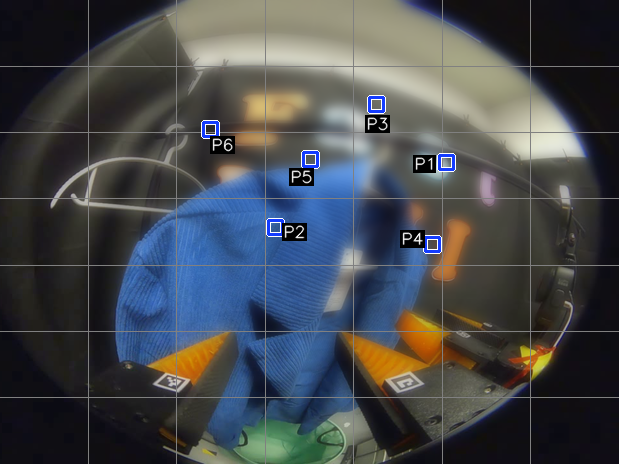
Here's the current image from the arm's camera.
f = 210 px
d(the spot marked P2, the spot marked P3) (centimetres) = 89
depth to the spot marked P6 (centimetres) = 26
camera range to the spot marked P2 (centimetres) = 15
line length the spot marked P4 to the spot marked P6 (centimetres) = 84
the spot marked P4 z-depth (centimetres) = 73
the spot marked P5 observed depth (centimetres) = 69
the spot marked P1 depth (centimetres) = 70
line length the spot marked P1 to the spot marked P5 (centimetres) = 59
